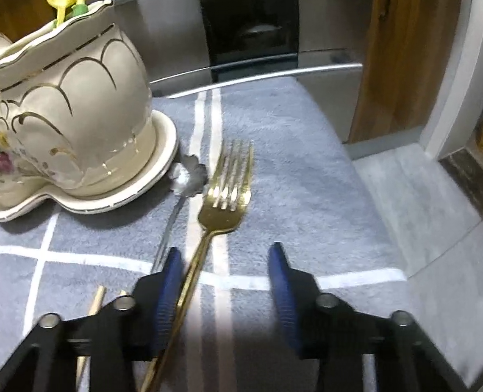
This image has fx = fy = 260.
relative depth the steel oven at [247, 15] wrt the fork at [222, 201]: 239 millimeters
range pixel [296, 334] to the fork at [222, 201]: 98 millimeters
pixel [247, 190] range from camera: 158 millimeters
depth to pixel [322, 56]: 506 millimeters
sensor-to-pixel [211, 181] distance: 167 millimeters
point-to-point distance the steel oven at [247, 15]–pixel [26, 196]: 451 millimeters
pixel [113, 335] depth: 61 millimeters
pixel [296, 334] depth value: 72 millimeters
